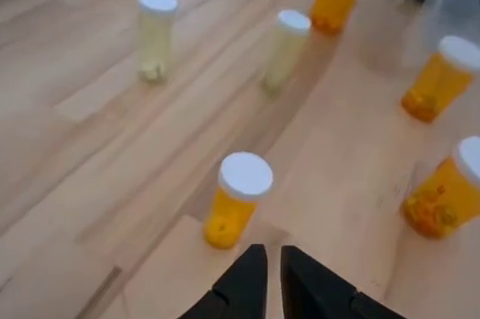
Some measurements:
[request] Distance from the end of the fingers to the small amber medicine bottle at (236, 200), please.
(1) 0.07 meters
(2) 0.04 meters
[reply] (1) 0.07 meters
